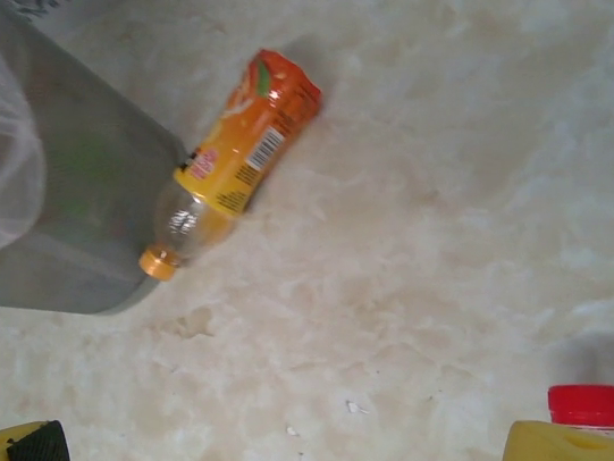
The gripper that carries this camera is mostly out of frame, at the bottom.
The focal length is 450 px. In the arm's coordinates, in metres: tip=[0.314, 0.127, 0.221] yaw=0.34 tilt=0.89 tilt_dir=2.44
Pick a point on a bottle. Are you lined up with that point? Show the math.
Bottle: at (274, 102)
Where the gripper would land, going straight down: (468, 417)
Error right in the picture ≈ -0.102 m
Error up in the picture ≈ 0.223 m
Picture right, in the arm's axes = (cos(yaw), sin(yaw)) = (cos(0.34), sin(0.34)) = (0.943, 0.333)
Picture up, in the arm's axes = (-sin(yaw), cos(yaw)) = (-0.333, 0.943)
Move = error right · picture right + error up · picture up = -0.102 · (0.943, 0.333) + 0.223 · (-0.333, 0.943) = (-0.170, 0.176) m
Target = tip + move = (0.314, 0.127) + (-0.170, 0.176) = (0.144, 0.303) m
Length of the move = √((-0.170)² + 0.176²) = 0.245 m
Lined up (within 0.02 m)? 0.245 ≥ 0.02, so no
